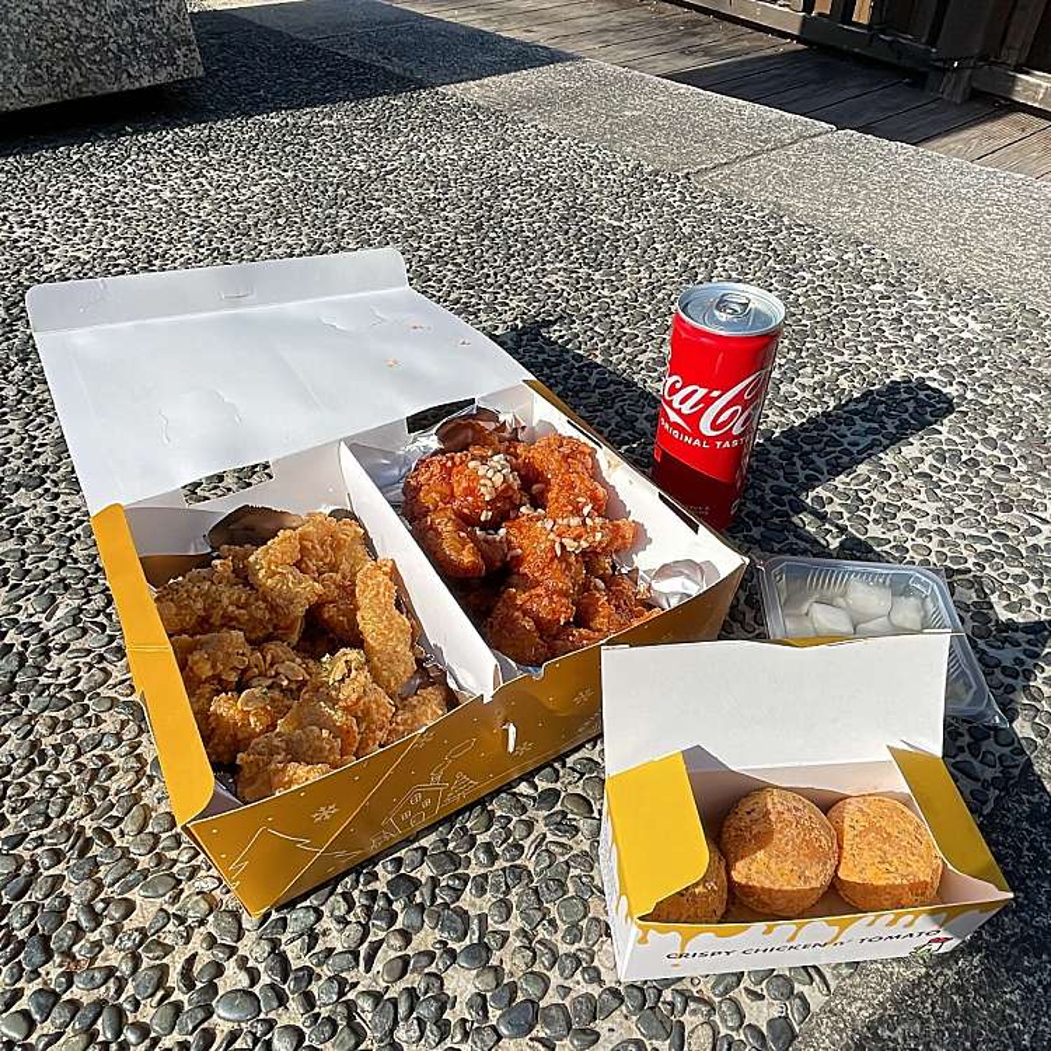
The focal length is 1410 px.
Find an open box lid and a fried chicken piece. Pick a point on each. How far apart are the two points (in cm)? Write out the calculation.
Open box lid: at (244, 366), depth ~ 65.6 cm
Fried chicken piece: at (223, 603), depth ~ 58.8 cm
Difference across the image ~ 10.7 cm
Depth difference = 65.6 - 58.8 = 6.8 cm
Distance = sqrt(difference across the image**2 + depth difference**2) = sqrt(10.7**2 + 6.8**2) = 12.7 cm
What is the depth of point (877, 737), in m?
0.542
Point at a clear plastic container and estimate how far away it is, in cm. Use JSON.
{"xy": [870, 592], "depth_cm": 65.7}
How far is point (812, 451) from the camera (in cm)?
78.0
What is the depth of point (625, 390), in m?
0.827
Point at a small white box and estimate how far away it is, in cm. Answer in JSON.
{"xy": [781, 744], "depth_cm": 54.1}
